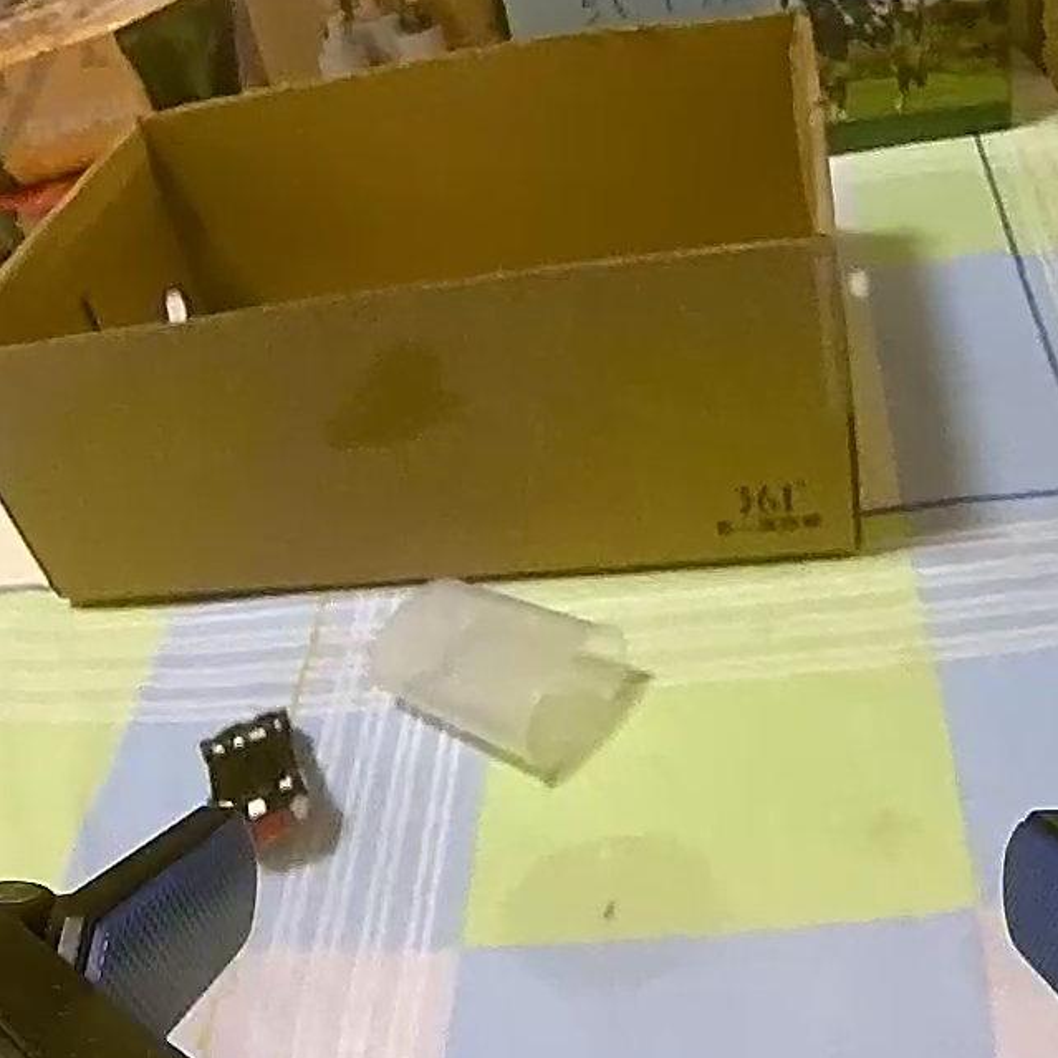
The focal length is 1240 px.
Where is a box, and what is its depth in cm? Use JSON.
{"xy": [500, 310], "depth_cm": 37.5}
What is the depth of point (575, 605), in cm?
44.4
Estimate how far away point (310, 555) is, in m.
0.457
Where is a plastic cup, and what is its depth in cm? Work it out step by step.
Pixel: (537, 684)
Edge pixels: (399, 609), (615, 724)
Apparent span = √((615 - 399)² + (724 - 609)²) = 245 px
Physical span ≈ 8.4 cm
Distance from the camera = focal length · physical span / apparent span = 1240 · 8.4 / 245 = 42.5 cm
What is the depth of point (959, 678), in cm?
38.7
